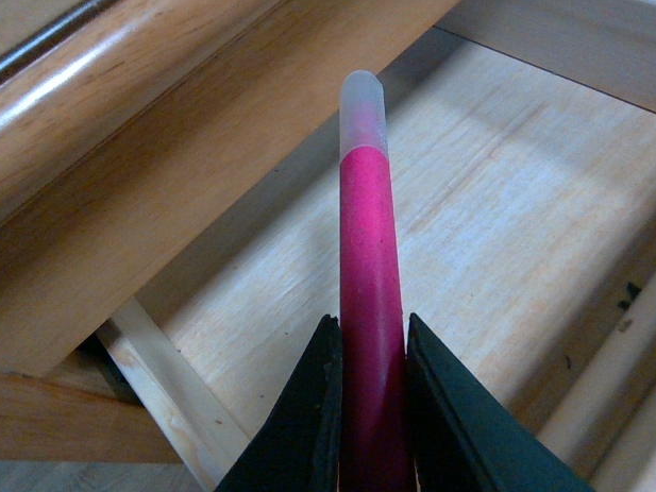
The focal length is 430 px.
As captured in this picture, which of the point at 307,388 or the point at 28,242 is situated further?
the point at 28,242

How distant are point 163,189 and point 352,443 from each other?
0.112m

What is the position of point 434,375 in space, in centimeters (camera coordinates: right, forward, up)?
(1.9, 7.6, -2.3)

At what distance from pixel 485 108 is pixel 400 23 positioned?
0.163 metres

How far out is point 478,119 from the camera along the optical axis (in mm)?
329

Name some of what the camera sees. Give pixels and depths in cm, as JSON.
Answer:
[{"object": "marker", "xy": [367, 256], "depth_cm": 10.5}]

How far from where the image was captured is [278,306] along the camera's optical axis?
0.914 feet

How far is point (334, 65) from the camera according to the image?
0.589ft

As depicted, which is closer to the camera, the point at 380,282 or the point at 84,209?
the point at 380,282

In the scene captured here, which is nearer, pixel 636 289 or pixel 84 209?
pixel 84 209

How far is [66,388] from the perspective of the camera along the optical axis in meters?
0.171

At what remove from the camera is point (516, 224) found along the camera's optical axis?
0.279m

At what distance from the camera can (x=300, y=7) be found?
0.147 m

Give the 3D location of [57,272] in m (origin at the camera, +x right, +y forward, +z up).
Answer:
(-0.089, 0.138, -0.009)

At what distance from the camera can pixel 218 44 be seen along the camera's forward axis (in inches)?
4.73

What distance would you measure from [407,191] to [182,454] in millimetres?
219

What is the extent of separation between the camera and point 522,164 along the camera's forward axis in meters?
0.301

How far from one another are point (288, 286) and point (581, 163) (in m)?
0.217
